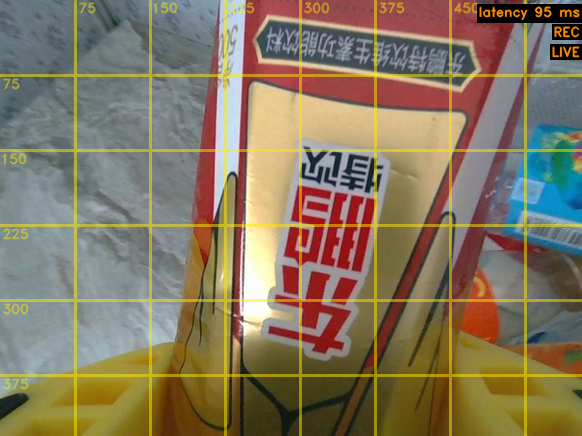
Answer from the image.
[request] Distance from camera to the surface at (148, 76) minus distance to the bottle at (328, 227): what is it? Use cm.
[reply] 63.6 cm
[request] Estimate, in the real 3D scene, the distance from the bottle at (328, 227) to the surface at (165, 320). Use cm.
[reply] 46.6 cm
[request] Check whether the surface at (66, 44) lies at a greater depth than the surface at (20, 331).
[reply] Yes
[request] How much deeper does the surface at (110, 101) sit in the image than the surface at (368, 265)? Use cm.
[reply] 61.4 cm
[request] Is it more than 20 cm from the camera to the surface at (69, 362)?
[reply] Yes
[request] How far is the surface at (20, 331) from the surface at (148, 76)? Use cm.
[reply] 49.1 cm
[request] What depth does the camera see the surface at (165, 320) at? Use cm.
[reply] 46.8 cm
